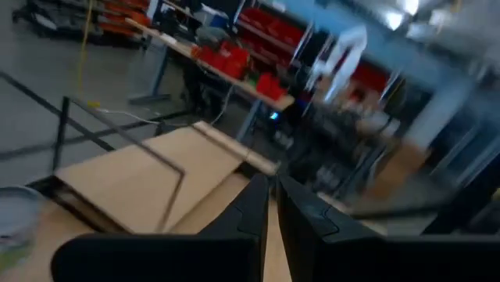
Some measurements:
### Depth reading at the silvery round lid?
298 mm

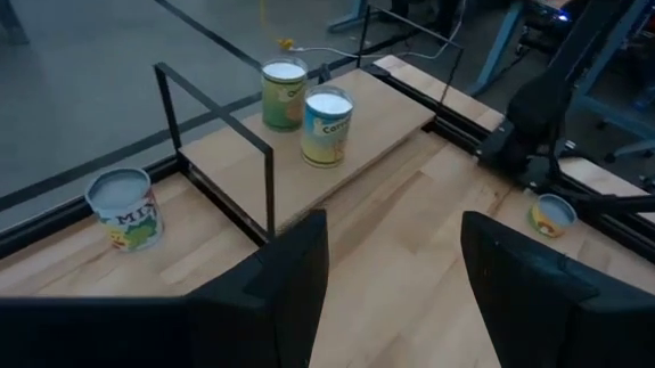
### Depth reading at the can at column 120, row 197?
411 mm

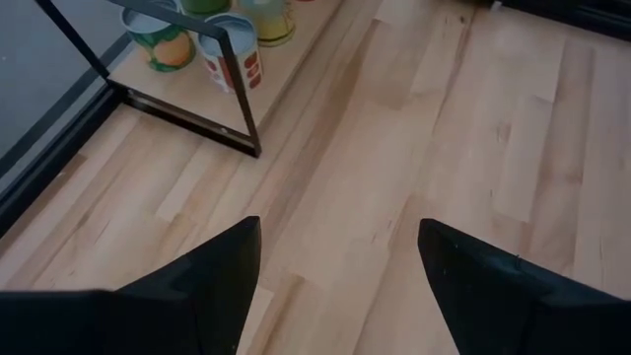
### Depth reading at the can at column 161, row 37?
342 mm

